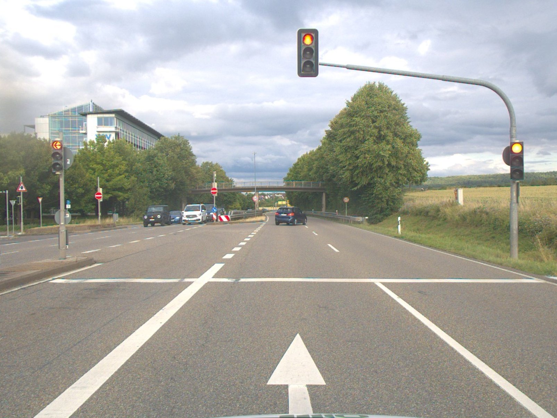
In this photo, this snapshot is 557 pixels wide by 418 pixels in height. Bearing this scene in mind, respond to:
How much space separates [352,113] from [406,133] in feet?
18.3

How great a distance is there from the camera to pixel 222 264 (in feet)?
49.2

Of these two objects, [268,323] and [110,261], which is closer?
[268,323]

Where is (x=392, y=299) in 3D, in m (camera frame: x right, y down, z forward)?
(1.92, 1.45, 9.38)

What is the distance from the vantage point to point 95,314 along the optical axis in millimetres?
8240

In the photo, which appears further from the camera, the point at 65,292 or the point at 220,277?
the point at 220,277

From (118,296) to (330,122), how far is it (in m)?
54.0

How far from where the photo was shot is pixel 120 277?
41.0 ft

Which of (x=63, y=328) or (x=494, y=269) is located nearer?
(x=63, y=328)

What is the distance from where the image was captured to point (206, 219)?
57.8 metres

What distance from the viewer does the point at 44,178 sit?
222ft

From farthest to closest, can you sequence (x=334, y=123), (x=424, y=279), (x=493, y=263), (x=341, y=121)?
1. (x=334, y=123)
2. (x=341, y=121)
3. (x=493, y=263)
4. (x=424, y=279)

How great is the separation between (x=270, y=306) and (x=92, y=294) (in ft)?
11.2

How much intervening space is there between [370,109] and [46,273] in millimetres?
45148

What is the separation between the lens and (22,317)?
316 inches

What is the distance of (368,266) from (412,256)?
3672 millimetres

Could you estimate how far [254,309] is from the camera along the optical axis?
8433mm

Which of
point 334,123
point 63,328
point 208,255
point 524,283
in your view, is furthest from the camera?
point 334,123

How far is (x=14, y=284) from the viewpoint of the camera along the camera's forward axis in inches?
430

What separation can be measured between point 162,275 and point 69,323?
5.13m

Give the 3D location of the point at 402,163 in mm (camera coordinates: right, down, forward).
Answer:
(12045, -4196, 54107)

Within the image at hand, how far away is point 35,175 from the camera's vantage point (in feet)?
204

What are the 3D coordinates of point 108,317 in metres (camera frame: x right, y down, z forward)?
(-2.39, 1.45, 7.99)
